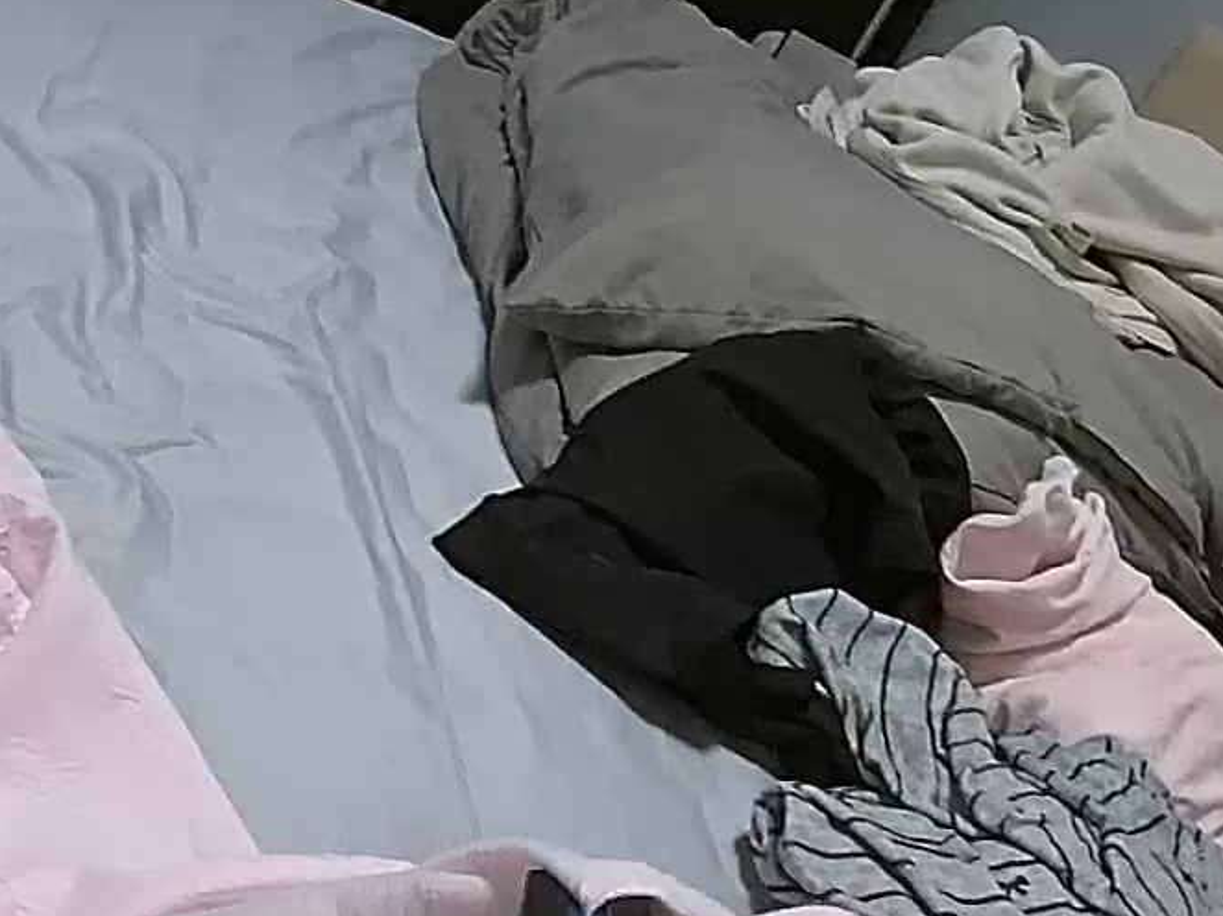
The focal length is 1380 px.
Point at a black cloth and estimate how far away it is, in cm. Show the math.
Pixel: (756, 470)
Edges: (579, 424), (937, 617)
Span in the image = √((937 - 579)² + (617 - 424)²) = 407 px
Real span ≈ 24.7 cm
Depth = focal length × real span / span in the image = 1380 × 24.7 / 407 = 83.7 cm
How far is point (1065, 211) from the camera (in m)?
1.128
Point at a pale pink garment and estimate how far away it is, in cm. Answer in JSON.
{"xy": [1065, 636], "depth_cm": 86.9}
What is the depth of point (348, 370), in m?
0.822
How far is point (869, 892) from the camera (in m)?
0.586
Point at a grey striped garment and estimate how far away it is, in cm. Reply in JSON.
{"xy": [1004, 854], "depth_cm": 64.6}
